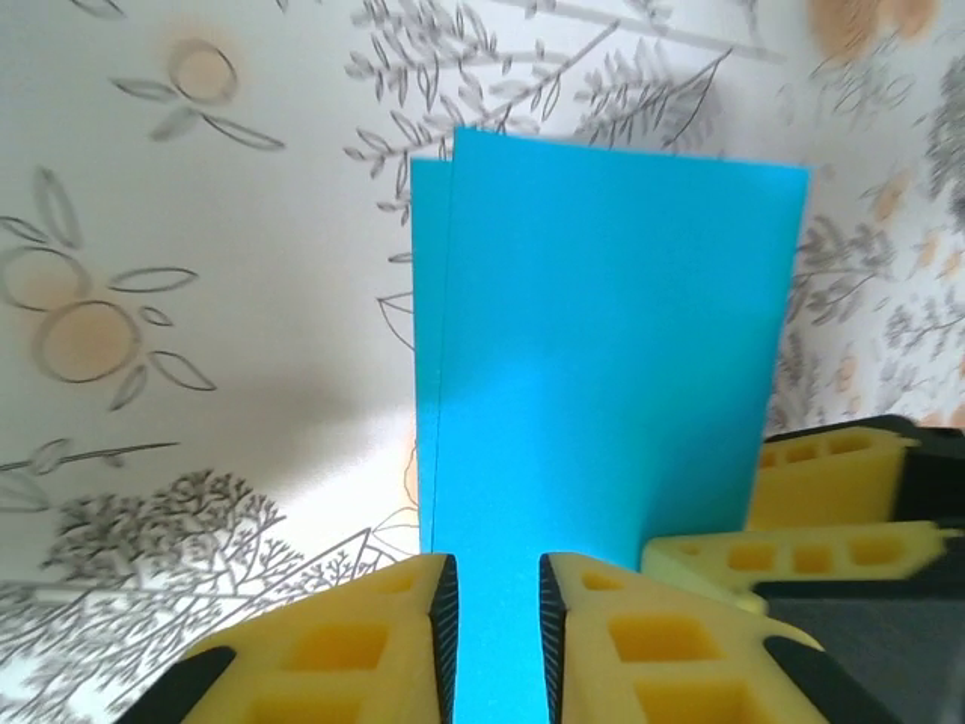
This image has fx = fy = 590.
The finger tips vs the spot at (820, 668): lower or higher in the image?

Higher

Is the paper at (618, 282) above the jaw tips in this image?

Yes

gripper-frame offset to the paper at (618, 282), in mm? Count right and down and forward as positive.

[+27, -32, +54]

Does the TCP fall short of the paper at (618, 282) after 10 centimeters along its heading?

No

